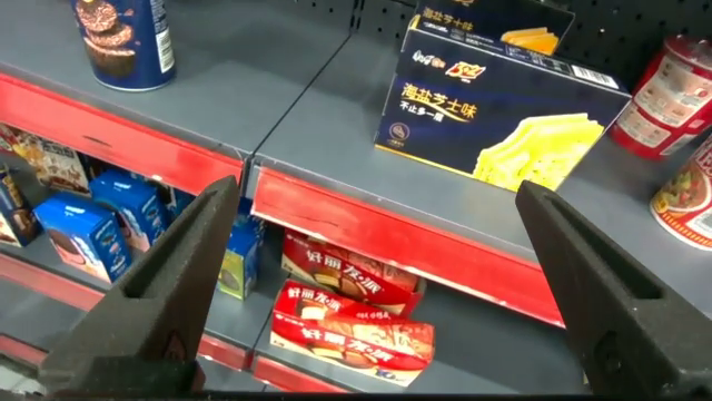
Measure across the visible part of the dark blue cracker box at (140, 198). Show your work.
True span ~ 6.9 cm
Edge pixels: (119, 215), (154, 188)
Span in pixels = sqrt((154 - 119)**2 + (215 - 188)**2) = 44 px
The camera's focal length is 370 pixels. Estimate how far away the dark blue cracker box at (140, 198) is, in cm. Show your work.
Depth = focal length * true span / span in pixels = 370 * 6.9 / 44 = 58.0 cm
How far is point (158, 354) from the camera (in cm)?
7.1
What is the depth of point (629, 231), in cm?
33.2
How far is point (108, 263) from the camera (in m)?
0.60
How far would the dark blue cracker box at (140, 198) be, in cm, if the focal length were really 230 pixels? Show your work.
Depth = focal length * true span / span in pixels = 230 * 6.9 / 44 = 36.1 cm
